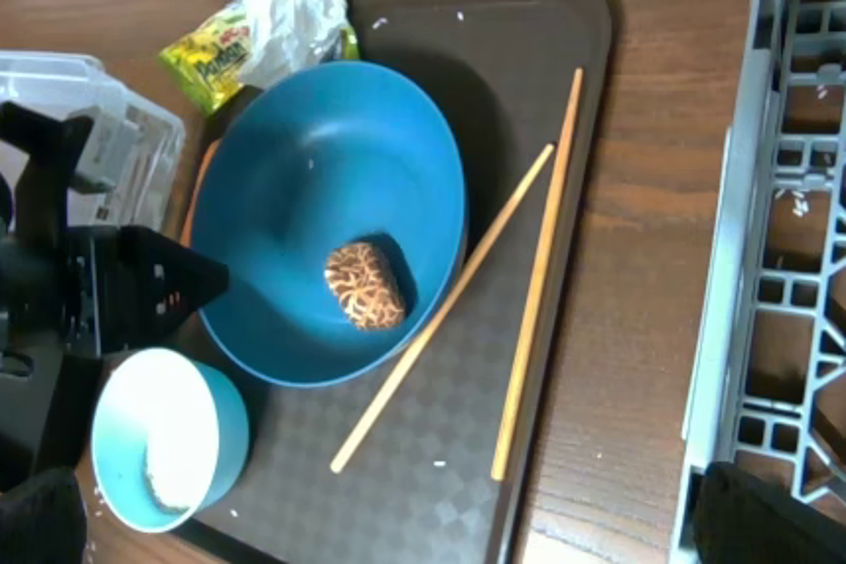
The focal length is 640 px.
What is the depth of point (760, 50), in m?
0.240
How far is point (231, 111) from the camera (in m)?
0.500
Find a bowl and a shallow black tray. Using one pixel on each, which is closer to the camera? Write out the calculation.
Bowl: pixel (336, 166), depth ≈ 44.1 cm
Shallow black tray: pixel (375, 541), depth ≈ 38.8 cm
Depths: 38.8 < 44.1
Answer: shallow black tray
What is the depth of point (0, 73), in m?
0.550
